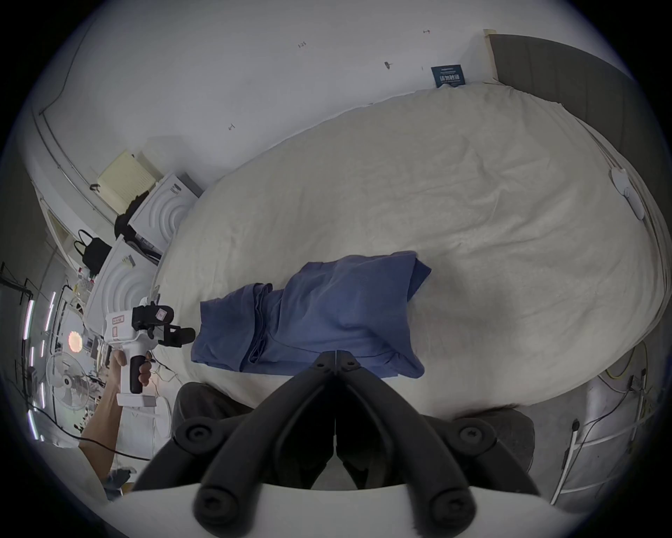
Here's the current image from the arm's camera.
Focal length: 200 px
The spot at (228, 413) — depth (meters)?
Roughly 0.305 meters.
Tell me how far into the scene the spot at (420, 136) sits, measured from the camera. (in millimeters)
Roughly 397 millimeters.
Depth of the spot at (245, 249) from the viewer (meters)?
Roughly 0.452 meters.
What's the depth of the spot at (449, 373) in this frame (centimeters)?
Roughly 17.3 centimeters.
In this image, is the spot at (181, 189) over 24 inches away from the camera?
Yes.
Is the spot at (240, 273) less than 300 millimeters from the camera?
No.
